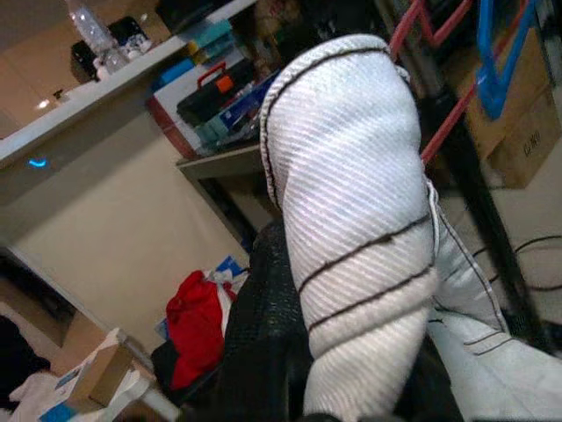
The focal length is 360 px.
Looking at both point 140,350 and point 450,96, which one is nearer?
point 450,96

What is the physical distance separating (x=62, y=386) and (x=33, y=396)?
9.6 cm

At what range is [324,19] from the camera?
3.336 ft

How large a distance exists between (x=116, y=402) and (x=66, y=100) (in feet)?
2.767

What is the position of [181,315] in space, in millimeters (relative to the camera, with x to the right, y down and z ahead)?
(-320, 322, 1106)

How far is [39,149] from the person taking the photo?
1.034m

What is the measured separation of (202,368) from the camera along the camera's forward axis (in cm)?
103.8

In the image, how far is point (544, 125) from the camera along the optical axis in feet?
4.018

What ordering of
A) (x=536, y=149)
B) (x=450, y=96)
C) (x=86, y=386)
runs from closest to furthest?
(x=450, y=96)
(x=86, y=386)
(x=536, y=149)

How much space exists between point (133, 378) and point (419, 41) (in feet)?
3.127

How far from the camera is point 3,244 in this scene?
1.014 metres

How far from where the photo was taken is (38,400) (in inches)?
36.81

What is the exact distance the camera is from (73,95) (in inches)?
41.72

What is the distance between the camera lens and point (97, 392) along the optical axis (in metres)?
0.853

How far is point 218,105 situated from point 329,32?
38.8 centimetres

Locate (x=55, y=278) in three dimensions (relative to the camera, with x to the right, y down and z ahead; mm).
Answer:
(-704, 206, 1093)

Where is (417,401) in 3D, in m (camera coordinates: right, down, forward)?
(0.035, 0.050, 0.094)

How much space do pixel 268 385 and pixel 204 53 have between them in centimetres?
119.6

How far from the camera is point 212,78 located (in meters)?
1.106

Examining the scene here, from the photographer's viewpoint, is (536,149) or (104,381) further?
(536,149)

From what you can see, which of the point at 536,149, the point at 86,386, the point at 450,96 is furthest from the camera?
the point at 536,149

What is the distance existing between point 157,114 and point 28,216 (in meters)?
0.490
